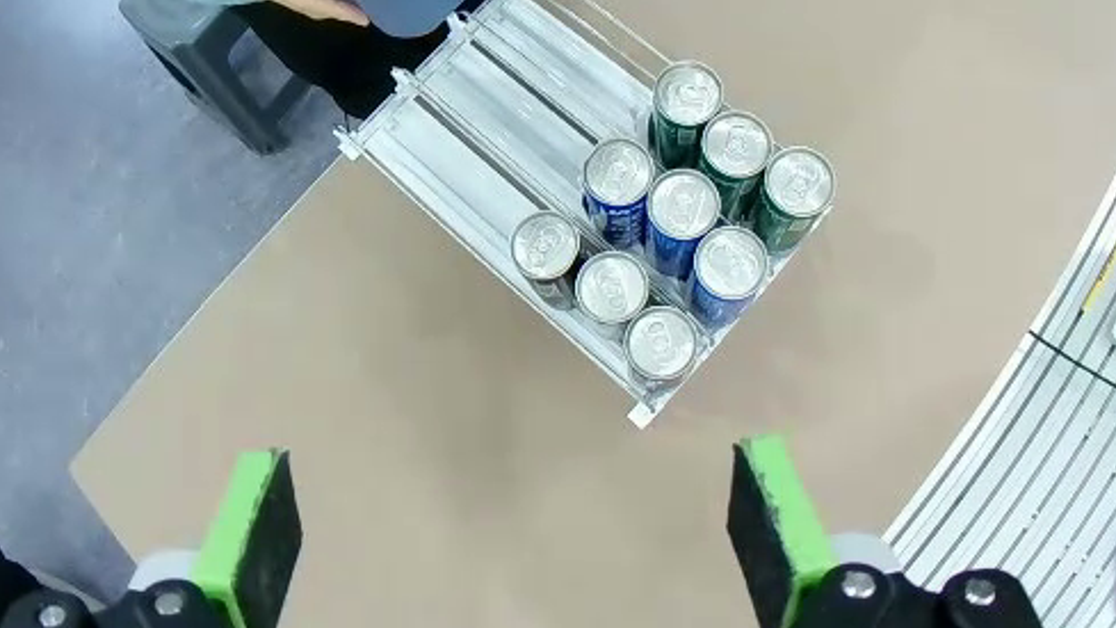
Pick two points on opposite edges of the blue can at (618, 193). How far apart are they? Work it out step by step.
Actual size: about 4.3 cm
Edge pixels: (586, 188), (647, 198)
Size in the image = sqrt((647 - 586)^2 + (198 - 188)^2) = 62 px
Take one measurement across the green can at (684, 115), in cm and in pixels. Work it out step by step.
Actual size: about 4.3 cm
Edge pixels: (654, 113), (713, 117)
Size in the image = sqrt((713 - 654)^2 + (117 - 113)^2) = 59 px
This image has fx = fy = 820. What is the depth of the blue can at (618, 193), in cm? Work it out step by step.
Distance = focal length * actual size / size in the image = 820 * 4.3 / 62 = 56.9 cm
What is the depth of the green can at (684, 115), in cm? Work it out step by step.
Distance = focal length * actual size / size in the image = 820 * 4.3 / 59 = 59.8 cm
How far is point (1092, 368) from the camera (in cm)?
72.9
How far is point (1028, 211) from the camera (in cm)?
66.1
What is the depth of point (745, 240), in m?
0.55
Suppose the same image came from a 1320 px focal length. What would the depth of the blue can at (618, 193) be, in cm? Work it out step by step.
Distance = focal length * actual size / size in the image = 1320 * 4.3 / 62 = 91.5 cm
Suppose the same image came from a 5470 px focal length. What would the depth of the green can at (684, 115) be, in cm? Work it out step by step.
Distance = focal length * actual size / size in the image = 5470 * 4.3 / 59 = 398.7 cm
